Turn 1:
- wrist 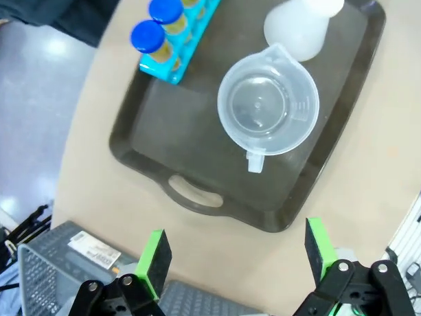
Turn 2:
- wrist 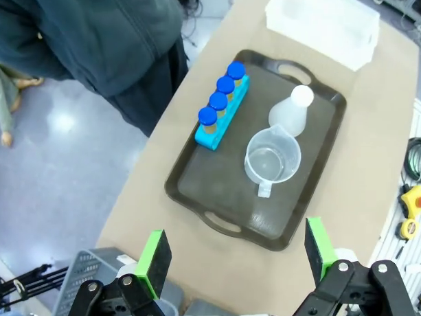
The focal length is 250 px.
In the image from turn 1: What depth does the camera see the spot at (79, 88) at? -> Around 129.4 centimetres.
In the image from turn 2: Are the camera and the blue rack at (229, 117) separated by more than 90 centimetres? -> Nope.
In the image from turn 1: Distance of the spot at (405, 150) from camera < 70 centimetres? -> Yep.
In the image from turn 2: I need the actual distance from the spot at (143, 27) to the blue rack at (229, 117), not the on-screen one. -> Around 28.3 centimetres.
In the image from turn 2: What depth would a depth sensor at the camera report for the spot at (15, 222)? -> Around 149.9 centimetres.
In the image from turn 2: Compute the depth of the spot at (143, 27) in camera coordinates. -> Around 49.2 centimetres.
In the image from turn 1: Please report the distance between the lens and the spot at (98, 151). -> Around 37.5 centimetres.
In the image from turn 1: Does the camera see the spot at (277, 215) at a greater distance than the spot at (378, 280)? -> Yep.
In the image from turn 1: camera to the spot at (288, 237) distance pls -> Around 37.3 centimetres.
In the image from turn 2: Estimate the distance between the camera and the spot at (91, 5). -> Around 36.8 centimetres.
